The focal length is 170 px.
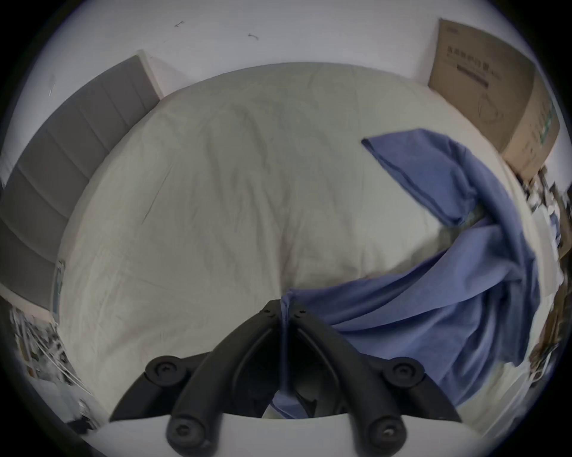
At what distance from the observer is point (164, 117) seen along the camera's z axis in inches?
13.37

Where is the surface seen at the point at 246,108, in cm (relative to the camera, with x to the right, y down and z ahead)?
(-7.6, -22.9, 26.3)

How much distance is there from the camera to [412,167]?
163 millimetres

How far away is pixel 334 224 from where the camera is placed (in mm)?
141

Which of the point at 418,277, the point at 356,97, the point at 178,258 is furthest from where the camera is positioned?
the point at 356,97

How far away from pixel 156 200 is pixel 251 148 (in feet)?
0.461

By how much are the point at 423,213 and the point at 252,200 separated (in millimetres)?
176

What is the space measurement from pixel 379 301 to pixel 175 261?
17.8cm

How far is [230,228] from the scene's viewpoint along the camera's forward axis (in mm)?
147

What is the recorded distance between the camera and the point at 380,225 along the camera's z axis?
0.137m

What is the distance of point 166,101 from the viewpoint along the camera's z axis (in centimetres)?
48.8

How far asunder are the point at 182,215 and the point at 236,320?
121 mm

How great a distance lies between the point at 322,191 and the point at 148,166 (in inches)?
11.43

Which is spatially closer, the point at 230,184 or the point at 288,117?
the point at 230,184

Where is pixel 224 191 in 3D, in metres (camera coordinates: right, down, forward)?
(-0.065, -0.040, 0.167)

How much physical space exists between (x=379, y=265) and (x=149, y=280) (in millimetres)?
214

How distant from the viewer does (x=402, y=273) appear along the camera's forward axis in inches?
4.59

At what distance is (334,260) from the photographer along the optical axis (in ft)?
0.417

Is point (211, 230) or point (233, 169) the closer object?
point (211, 230)

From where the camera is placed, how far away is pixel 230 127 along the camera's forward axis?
0.232 metres

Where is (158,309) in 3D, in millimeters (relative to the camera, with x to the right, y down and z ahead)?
(-118, 74, 115)

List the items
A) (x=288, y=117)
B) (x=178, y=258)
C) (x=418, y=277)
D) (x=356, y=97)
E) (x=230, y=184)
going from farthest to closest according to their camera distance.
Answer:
(x=356, y=97) → (x=288, y=117) → (x=230, y=184) → (x=178, y=258) → (x=418, y=277)

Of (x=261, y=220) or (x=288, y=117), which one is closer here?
(x=261, y=220)
